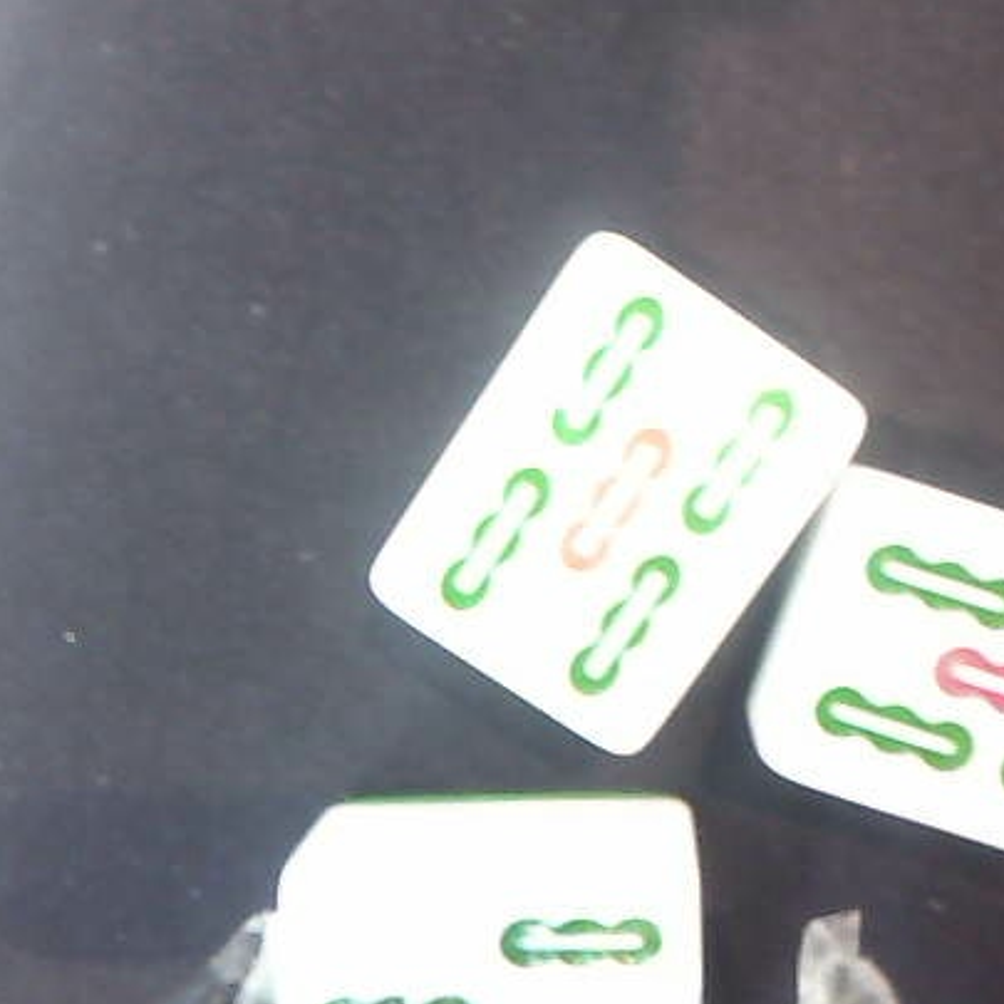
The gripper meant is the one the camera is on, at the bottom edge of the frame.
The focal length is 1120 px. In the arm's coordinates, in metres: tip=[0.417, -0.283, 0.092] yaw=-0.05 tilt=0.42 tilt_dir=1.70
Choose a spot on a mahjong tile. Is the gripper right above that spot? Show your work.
Mahjong tile: pixel (499, 975)
Where the gripper would land: (577, 860)
Gap right in the picture ≈ -0.007 m
Gap up in the picture ≈ -0.012 m
Picture right, in the arm's axes = (cos(yaw), sin(yaw)) = (cos(-0.05), sin(-0.05)) = (0.999, -0.050)
Picture up, in the arm's axes = (-sin(yaw), cos(yaw)) = (0.050, 0.999)
Move = gap right × picture right + gap up × picture up = -0.007 × (0.999, -0.050) + (-0.012) × (0.050, 0.999) = (-0.008, -0.012) m
Target = tip + move = (0.417, -0.283) + (-0.008, -0.012) = (0.409, -0.295) m
Distance to move = √((-0.008)² + (-0.012)²) = 0.014 m
Lined up (within 0.02 m)? 0.014 < 0.02, so yes
